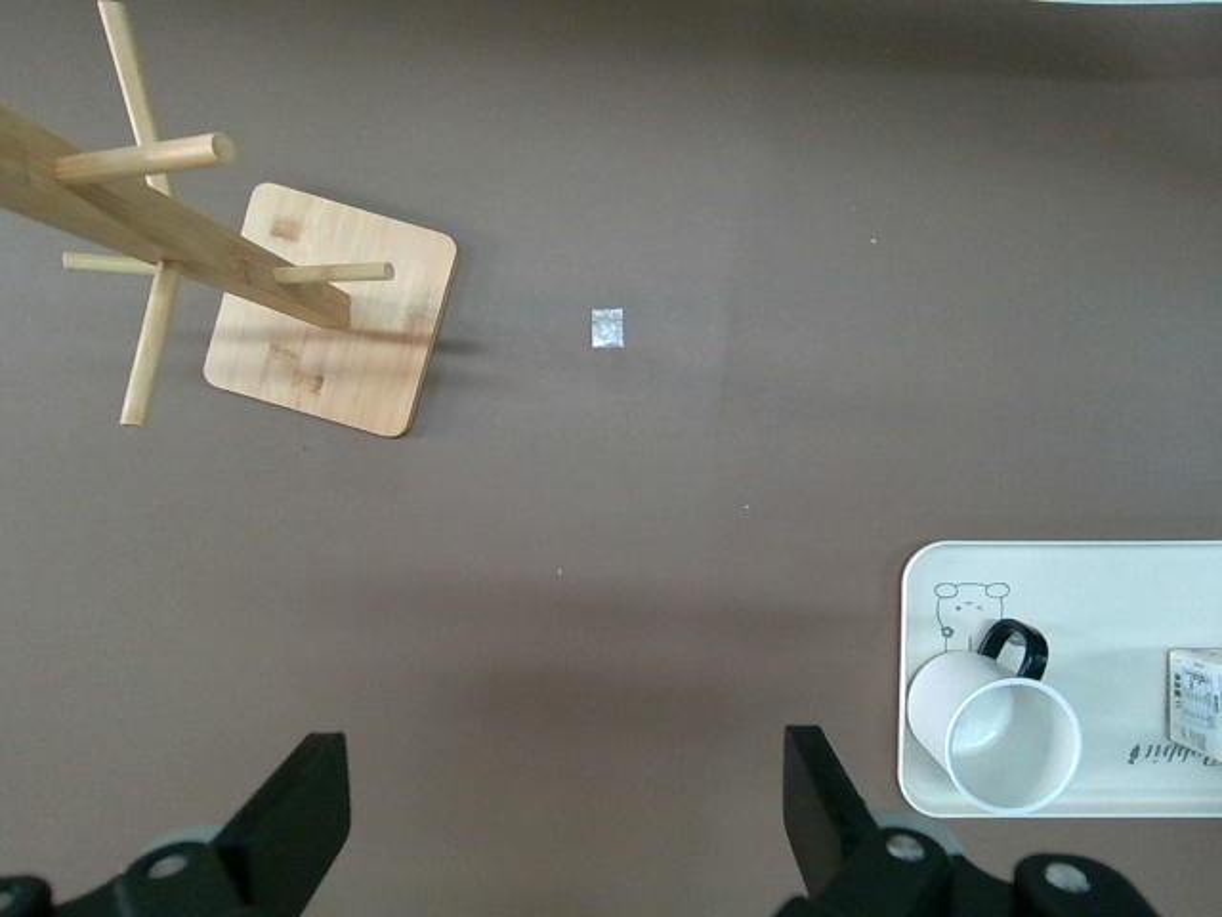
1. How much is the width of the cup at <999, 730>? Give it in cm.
Somewhere near 9.4 centimetres.
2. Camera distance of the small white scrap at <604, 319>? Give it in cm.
I'd estimate 57.0 centimetres.
